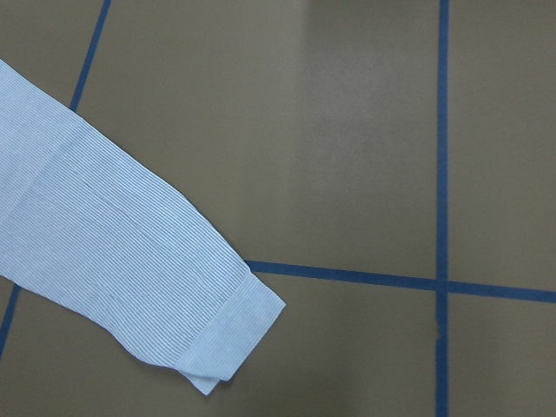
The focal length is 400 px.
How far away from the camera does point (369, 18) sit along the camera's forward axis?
1.451 ft

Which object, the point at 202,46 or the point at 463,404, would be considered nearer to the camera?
the point at 463,404

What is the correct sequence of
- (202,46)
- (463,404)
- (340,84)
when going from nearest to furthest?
(463,404) → (340,84) → (202,46)

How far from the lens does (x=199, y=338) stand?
35.6cm

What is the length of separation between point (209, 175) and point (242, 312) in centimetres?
14.0

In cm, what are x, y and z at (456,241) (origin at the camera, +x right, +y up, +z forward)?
(15.9, -3.0, 36.1)

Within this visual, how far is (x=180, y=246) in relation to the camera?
0.39m

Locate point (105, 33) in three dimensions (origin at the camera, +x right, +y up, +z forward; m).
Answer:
(-0.207, 0.208, 0.479)

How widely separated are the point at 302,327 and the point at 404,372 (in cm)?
9.1

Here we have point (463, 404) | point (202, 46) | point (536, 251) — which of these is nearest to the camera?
point (463, 404)

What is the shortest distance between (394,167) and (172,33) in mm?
298

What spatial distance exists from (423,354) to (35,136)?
0.45m

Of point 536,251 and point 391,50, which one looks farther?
point 391,50

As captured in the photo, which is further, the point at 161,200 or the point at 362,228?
the point at 161,200

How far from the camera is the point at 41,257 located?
40.0cm

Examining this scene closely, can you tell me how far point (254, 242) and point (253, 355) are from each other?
0.330 ft

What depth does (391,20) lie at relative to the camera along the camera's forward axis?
0.44 meters

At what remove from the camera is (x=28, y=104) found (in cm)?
46.1

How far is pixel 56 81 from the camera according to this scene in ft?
1.53

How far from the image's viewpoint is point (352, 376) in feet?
1.10

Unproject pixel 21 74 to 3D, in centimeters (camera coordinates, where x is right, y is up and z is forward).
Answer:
(-30.6, 15.8, 47.5)

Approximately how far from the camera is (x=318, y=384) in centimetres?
33.8

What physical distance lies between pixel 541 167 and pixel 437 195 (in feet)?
0.33
